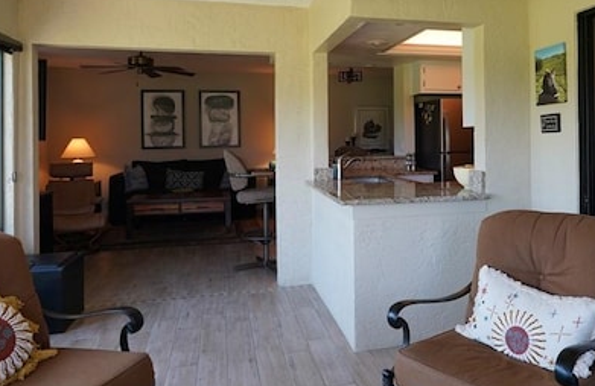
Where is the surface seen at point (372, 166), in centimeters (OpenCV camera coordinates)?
(87, -33, 502)

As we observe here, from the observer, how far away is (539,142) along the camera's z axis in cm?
286

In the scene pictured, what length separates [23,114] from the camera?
3.29 m

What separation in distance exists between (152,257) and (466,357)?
12.8 ft

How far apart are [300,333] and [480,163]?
169cm

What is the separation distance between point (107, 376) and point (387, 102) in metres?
7.04

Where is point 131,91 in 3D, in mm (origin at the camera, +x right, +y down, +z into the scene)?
(-2775, -1709, 7039)

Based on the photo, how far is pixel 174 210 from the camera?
606 centimetres

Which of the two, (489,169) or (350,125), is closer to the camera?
(489,169)

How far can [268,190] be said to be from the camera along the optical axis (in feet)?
14.7

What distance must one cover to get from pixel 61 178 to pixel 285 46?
4371 millimetres

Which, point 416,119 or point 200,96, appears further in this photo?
point 200,96

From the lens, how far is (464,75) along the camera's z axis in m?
3.08

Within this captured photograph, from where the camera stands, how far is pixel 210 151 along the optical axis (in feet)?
24.2

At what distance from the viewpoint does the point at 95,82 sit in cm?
685

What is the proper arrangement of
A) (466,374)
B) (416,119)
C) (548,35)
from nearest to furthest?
(466,374) → (548,35) → (416,119)

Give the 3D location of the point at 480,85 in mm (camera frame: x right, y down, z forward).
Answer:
(1251, -743, 2887)

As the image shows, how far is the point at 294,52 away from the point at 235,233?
2.99m

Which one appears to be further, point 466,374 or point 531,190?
point 531,190

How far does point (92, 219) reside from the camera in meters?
5.11

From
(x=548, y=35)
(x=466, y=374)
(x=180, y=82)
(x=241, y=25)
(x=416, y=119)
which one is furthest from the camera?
(x=180, y=82)

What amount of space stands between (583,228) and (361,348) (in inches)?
57.0

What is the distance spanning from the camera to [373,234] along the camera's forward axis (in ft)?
8.81
